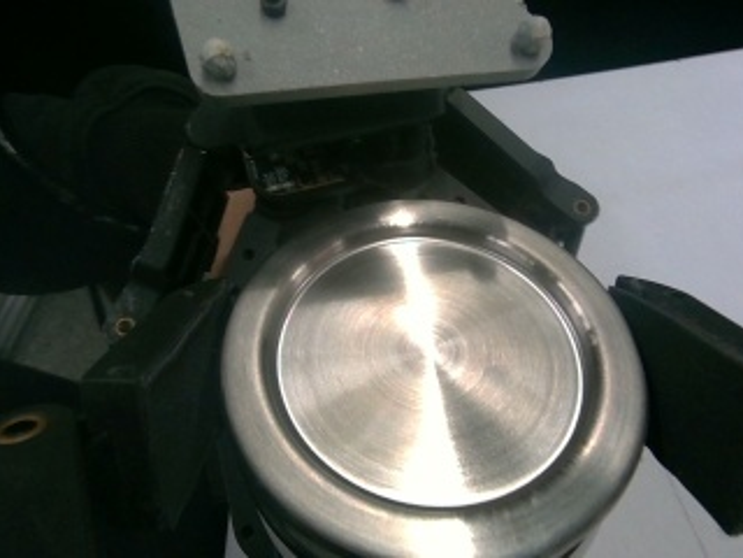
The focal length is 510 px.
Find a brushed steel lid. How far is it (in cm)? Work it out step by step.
Location: (433, 375)
Edges: (224, 378), (639, 378)
Apparent size = 639 - 224 = 415 px
Physical size ≈ 6.4 cm
Depth = focal length × physical size / apparent size = 510 × 6.4 / 415 = 7.9 cm
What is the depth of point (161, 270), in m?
0.126
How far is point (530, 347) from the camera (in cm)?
8.1
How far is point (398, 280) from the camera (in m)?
0.088
